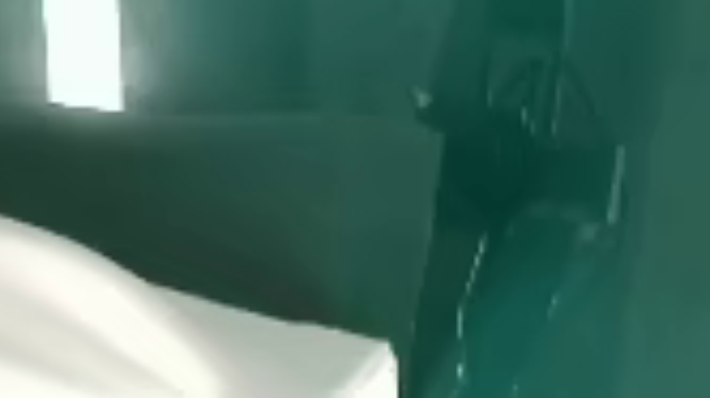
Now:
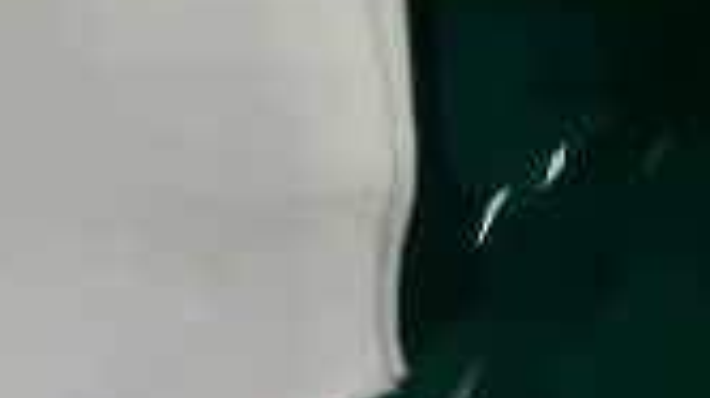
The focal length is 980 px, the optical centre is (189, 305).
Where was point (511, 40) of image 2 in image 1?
out of view
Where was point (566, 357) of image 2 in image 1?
out of view
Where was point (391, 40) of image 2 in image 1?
out of view
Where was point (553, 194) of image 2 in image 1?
out of view
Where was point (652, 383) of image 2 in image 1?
out of view
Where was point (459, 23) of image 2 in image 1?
out of view
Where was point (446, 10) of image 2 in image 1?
out of view
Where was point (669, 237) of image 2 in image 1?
out of view
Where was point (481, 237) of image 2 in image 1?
out of view
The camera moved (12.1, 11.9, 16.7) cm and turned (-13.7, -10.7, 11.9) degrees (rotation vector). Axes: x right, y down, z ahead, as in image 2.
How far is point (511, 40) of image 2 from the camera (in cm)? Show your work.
In image 1: out of view, so can't triangulate
Depth by eye ≈ 20.1 cm
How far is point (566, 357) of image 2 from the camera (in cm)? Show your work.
In image 1: out of view, so can't triangulate
Depth by eye ≈ 23.7 cm
